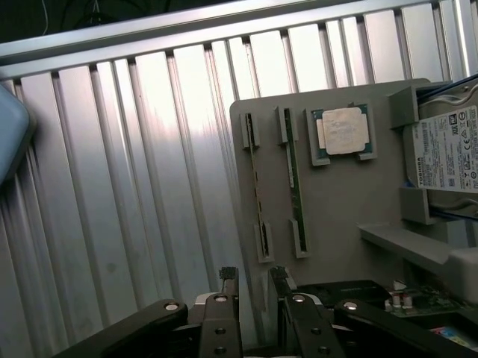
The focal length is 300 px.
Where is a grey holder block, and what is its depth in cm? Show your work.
Position in the image: (414, 198)
Edges: (417, 188), (420, 223)
Size in pixels = √((420 − 417)² + (223 − 188)²) = 35 px
Physical size ≈ 3.3 cm
Depth = focal length × physical size / size in pixels = 300 × 3.3 / 35 = 28.3 cm
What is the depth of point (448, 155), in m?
0.230
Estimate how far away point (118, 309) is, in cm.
30.7
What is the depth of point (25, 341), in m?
0.307
